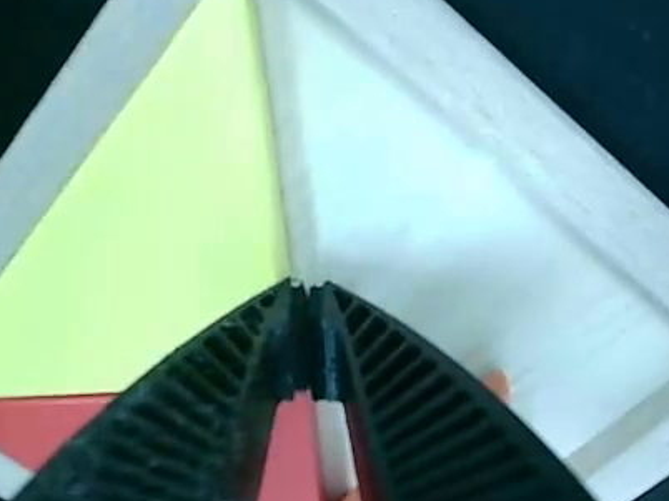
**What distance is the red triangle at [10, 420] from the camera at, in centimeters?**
~14.9 cm.

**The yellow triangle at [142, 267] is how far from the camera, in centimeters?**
~13.3 cm.

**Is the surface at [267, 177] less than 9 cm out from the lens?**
No.

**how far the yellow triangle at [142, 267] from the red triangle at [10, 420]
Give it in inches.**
~1.8 in.

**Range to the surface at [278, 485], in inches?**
~5.8 in.

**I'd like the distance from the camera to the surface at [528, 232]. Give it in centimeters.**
~12.8 cm.

